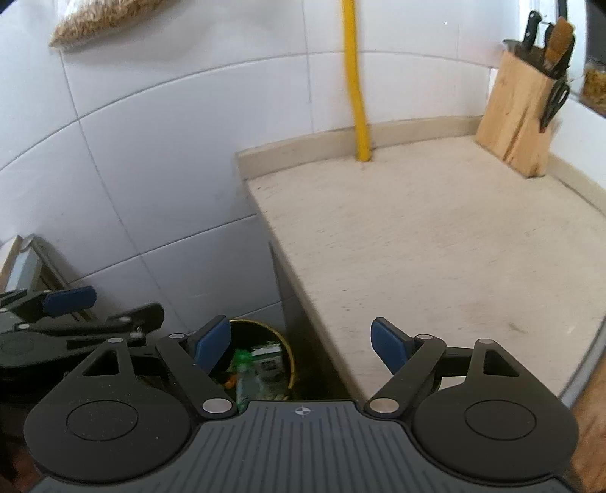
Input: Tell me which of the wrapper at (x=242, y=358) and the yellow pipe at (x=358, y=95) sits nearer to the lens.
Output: I'd say the yellow pipe.
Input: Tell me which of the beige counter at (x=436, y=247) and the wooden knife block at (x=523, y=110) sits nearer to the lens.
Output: I'd say the beige counter.
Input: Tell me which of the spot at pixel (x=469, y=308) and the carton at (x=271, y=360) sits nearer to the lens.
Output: I'd say the spot at pixel (x=469, y=308).
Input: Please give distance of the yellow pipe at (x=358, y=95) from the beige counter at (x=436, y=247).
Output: It comes to 255 millimeters.
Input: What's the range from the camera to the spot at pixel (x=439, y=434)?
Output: The camera is 44 millimeters from the spot at pixel (x=439, y=434).
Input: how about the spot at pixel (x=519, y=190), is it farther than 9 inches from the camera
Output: yep
